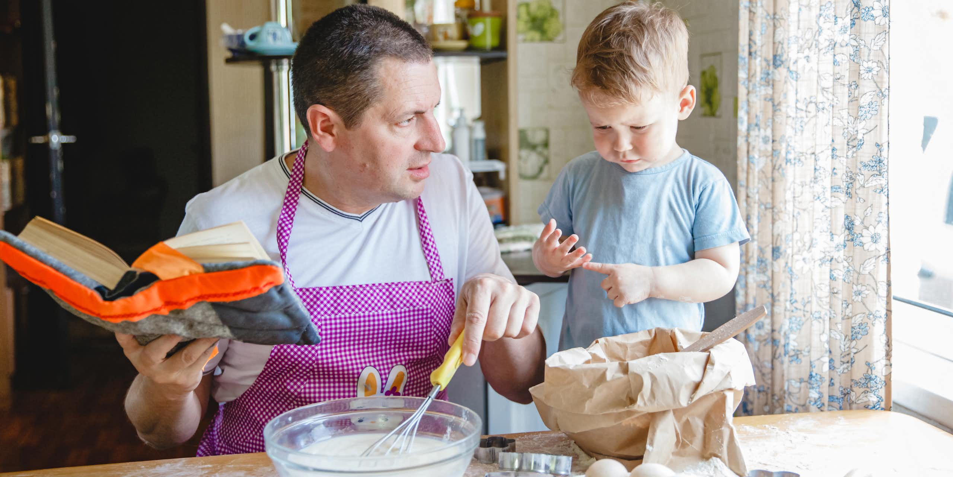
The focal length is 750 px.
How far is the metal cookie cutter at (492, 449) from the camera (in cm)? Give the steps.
Opposite edges: (475, 451), (515, 451)
True span across the view ≈ 5.5 cm
Span in the image = 515 − 475 = 40 px
Depth = focal length × true span / span in the image = 750 × 5.5 / 40 = 103.1 cm
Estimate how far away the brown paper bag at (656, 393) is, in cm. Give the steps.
Opposite edges: (532, 387), (736, 409)
True span across the view ≈ 25.9 cm
Span in the image = √((736 − 532)² + (409 − 387)²) = 205 px
Depth = focal length × true span / span in the image = 750 × 25.9 / 205 = 94.8 cm
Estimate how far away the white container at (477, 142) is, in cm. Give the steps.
Opposite edges: (477, 118), (478, 160)
True span across the view ≈ 16.1 cm
Span in the image = √((478 − 477)² + (160 − 118)²) = 42 px
Depth = focal length × true span / span in the image = 750 × 16.1 / 42 = 287.5 cm
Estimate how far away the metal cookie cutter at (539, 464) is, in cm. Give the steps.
Opposite edges: (499, 461), (571, 466)
True span across the view ≈ 9.3 cm
Span in the image = √((571 − 499)² + (466 − 461)²) = 72 px
Depth = focal length × true span / span in the image = 750 × 9.3 / 72 = 96.9 cm
